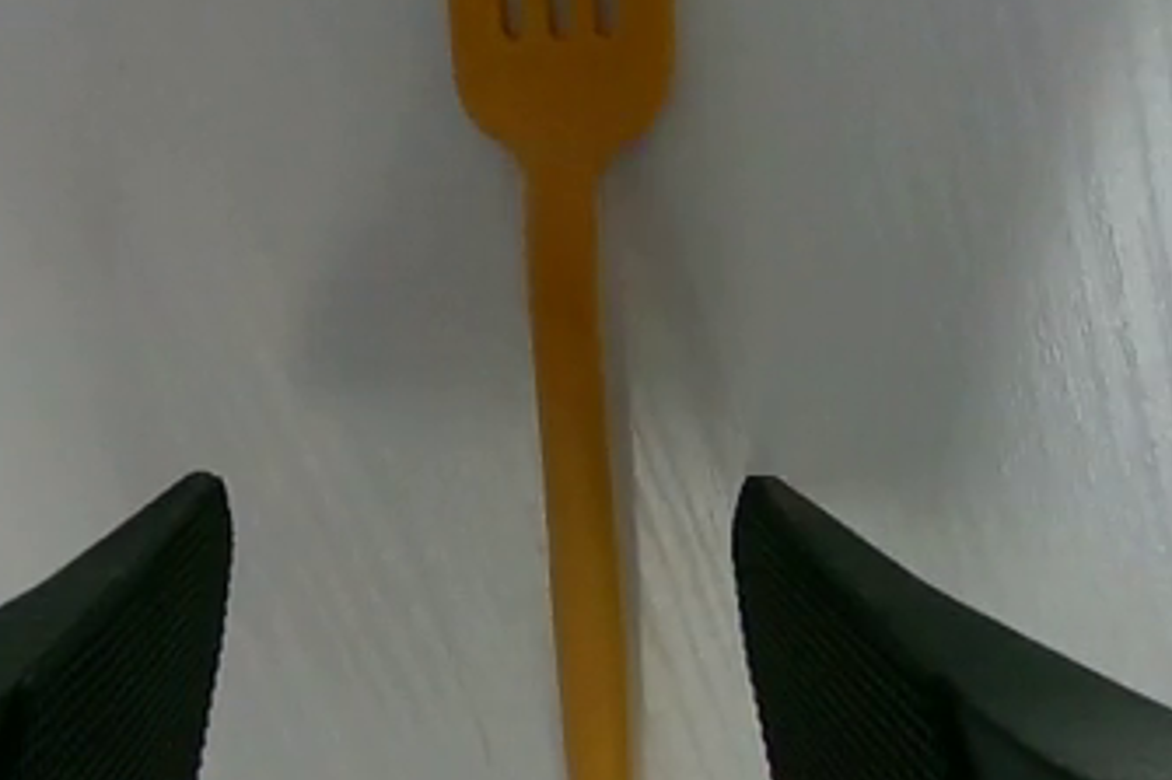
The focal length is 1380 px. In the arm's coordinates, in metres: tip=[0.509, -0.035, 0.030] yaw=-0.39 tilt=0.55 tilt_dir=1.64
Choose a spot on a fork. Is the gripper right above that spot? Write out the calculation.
Fork: pixel (579, 477)
Going straight down, the gripper lands at: (508, 461)
Error right in the image ~ 0.009 m
Error up in the image ~ 0.000 m
Image right, in the arm's axes = (cos(yaw), sin(yaw)) = (cos(-0.39), sin(-0.39)) = (0.925, -0.380)
Image up, in the arm's axes = (-sin(yaw), cos(yaw)) = (0.380, 0.925)
Move = error right * image right + error up * image up = 0.009 * (0.925, -0.380) + 0.000 * (0.380, 0.925) = (0.008, -0.003) m
Goal = tip + move = (0.509, -0.035) + (0.008, -0.003) = (0.517, -0.038) m
Length of the move = sqrt(0.008**2 + (-0.003)**2) = 0.009 m
Lined up (within 0.02 m)? 0.009 < 0.02, so yes
